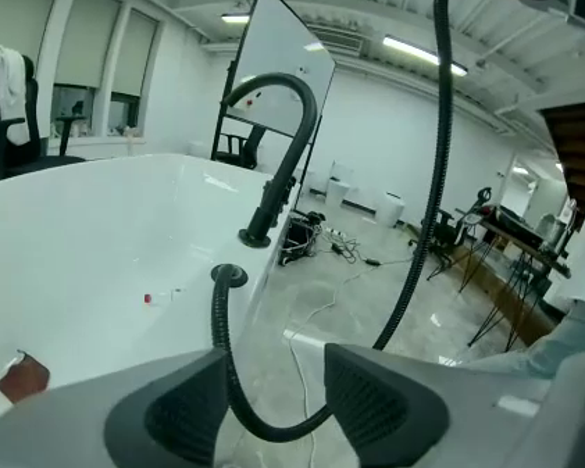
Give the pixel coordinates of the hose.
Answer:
[225,354]

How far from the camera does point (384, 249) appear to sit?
233.3 cm

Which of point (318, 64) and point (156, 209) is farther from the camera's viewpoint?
point (318, 64)

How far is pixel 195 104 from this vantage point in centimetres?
377.9

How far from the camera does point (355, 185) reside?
3918 mm

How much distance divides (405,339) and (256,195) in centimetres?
114.0

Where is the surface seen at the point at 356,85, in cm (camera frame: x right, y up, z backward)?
(117.7, 266.9, -332.9)

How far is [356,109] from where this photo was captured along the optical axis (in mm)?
3466

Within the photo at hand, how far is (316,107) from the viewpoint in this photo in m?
0.321

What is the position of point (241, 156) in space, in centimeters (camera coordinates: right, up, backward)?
(-65.2, 101.9, -259.8)

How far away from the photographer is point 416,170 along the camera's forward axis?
3.573 meters

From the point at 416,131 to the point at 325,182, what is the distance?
1.923 metres

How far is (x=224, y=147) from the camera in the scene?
3.467 metres

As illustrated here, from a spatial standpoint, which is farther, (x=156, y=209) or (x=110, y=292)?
(x=156, y=209)

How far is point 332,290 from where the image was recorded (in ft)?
4.256

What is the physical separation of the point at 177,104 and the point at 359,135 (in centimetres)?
347.9

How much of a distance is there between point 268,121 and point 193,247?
103.4 cm

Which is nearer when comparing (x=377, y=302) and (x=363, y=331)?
(x=363, y=331)
